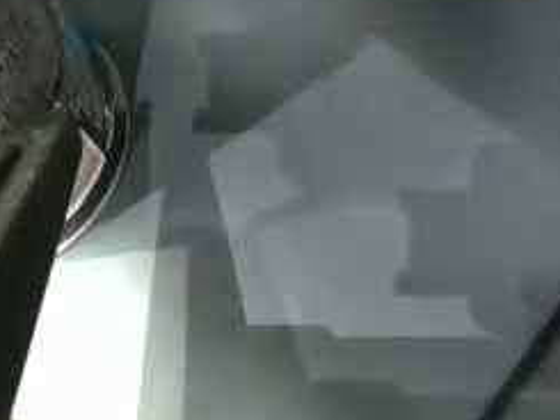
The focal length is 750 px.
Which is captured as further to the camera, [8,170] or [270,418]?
[270,418]

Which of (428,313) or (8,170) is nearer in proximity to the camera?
(8,170)

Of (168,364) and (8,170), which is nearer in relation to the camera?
(8,170)

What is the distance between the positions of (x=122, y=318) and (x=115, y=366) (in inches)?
0.41

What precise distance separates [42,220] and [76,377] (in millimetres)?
74

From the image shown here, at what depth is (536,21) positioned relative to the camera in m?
0.187

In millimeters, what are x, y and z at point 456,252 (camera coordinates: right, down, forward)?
(41, 10, 173)

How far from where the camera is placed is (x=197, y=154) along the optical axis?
0.595 feet

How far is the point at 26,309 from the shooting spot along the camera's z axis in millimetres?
100

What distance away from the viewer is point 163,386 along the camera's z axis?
167mm

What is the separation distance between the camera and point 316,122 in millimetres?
182

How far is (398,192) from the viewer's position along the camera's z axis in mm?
177

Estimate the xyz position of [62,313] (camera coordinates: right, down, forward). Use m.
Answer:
(-0.048, 0.023, 0.172)

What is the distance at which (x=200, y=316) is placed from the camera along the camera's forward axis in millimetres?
171

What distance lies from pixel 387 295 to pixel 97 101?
0.253 ft

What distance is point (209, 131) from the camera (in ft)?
0.600

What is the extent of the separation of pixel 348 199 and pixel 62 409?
0.257 feet

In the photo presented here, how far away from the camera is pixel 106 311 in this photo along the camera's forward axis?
17.2 centimetres

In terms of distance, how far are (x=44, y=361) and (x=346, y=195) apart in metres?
0.077

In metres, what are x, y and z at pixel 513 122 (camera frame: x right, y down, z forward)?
(0.058, -0.022, 0.180)

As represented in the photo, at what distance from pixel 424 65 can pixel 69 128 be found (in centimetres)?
10.0
